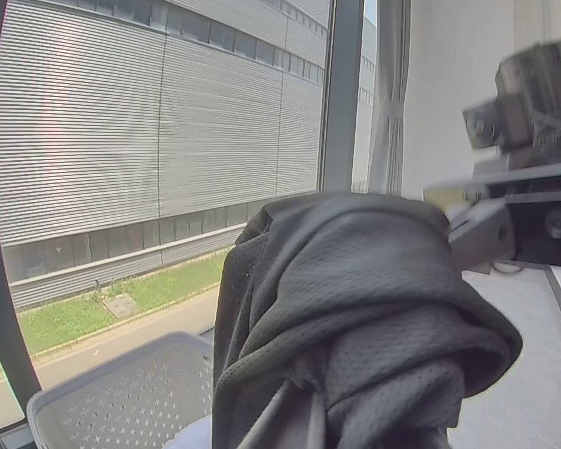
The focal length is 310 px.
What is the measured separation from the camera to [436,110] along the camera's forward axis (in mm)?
1761

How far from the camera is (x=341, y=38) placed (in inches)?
57.83

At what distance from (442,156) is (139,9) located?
1851 mm

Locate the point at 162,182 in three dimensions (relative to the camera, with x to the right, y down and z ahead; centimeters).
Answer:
(-36.8, -12.2, 93.2)

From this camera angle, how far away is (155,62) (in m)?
0.808

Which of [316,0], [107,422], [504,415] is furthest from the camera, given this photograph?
[316,0]

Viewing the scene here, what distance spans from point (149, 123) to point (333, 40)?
117.0 centimetres

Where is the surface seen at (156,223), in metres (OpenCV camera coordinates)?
(-0.389, 0.003, 0.956)

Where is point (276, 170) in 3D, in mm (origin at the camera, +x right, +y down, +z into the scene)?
(-20, -241, 1389)

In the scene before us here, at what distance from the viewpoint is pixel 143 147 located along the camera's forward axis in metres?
0.852

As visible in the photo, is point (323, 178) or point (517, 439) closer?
point (517, 439)

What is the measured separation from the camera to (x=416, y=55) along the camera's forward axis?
5.696 ft

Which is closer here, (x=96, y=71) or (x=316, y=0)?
(x=96, y=71)

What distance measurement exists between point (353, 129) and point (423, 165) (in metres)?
0.659

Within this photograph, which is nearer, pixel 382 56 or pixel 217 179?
pixel 217 179

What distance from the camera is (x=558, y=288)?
4.492 ft

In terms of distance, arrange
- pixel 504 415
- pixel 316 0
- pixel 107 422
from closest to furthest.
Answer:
pixel 107 422 < pixel 504 415 < pixel 316 0

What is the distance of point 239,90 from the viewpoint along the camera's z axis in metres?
1.102

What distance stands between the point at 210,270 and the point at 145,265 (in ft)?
0.929

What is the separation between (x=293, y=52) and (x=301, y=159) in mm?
525

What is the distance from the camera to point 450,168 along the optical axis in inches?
70.91

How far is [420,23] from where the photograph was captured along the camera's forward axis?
166.9 centimetres

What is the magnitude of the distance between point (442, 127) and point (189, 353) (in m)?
1.904
